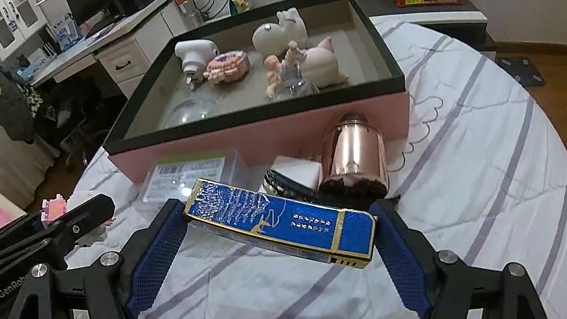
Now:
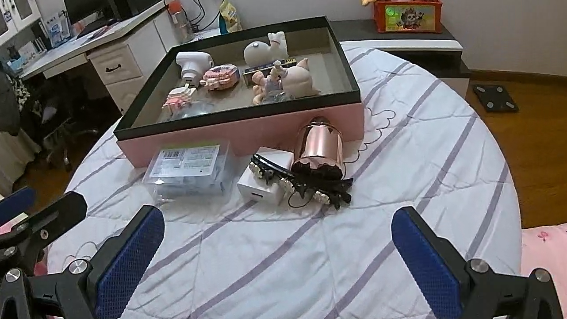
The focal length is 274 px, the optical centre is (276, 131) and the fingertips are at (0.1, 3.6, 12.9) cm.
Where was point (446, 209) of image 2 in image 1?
[514, 228]
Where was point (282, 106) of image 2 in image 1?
[302, 102]
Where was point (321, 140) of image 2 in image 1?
[356, 146]
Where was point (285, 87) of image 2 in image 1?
[305, 75]
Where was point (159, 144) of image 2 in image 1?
[155, 157]
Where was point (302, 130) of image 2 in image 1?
[331, 133]
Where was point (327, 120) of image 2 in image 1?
[362, 117]
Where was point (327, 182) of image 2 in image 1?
[367, 201]
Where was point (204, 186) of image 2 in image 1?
[208, 210]
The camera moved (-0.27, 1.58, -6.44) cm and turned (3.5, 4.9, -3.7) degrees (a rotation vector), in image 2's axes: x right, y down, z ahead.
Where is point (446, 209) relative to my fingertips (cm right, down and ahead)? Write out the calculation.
Match in image 1: (514, 228)
Lens distortion: too large to triangulate
Depth by eye ≈ 19.1 cm
Right of the camera ≈ 14.3 cm
Down from the camera ≈ 6.5 cm
From the fingertips = (right, down, depth) - fingertips = (14.3, 6.5, 19.1) - (0.1, 3.6, 12.9) = (14.2, 2.9, 6.2) cm
Between the fingers? no
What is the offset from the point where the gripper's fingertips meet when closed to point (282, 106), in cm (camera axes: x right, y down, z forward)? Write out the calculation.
Match in image 1: (302, 102)
Lens distortion: small
With the camera's turn undone = (302, 102) rotated by (-3.5, -4.9, 3.7) degrees = (280, 120)
Shift in y = 120 - 106 = 14 px
Pixels from centre = 120 - 131 = -11 px
Depth = (focal length * move down - pixels from centre * move ahead) / shift = (274 * 1.58 - (-11) * (-6.44)) / 14 = (432.92 - 70.84) / 14 = 362.08 / 14 = 25.9 cm
Right of the camera = (x - centre x) * depth / focal length = (282 - 276) * 25.9 / 274 = 0.6 cm
Down from the camera = (y - centre y) * depth / focal length = (106 - 131) * 25.9 / 274 = -2.4 cm
From the fingertips = (right, down, depth) - fingertips = (0.6, -2.4, 25.9) - (0.1, 3.6, 12.9) = (0.5, -6.0, 13.0) cm
Between the fingers? no
